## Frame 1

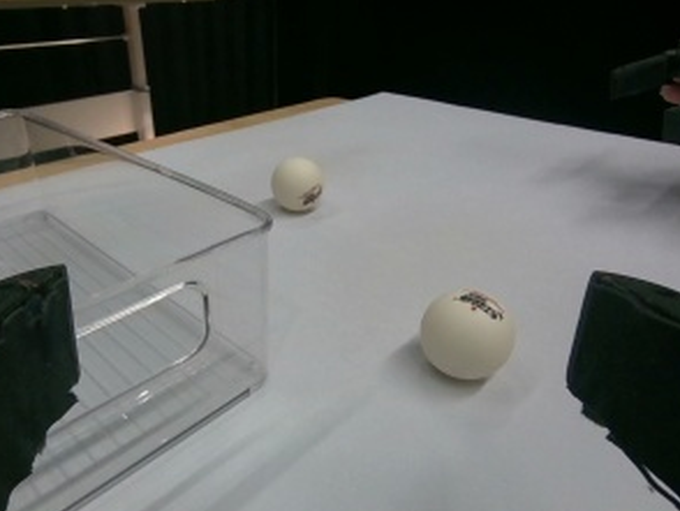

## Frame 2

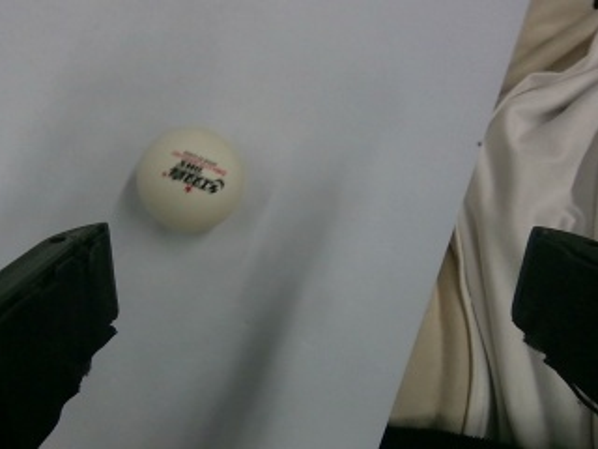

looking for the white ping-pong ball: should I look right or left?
left

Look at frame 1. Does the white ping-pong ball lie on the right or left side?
right

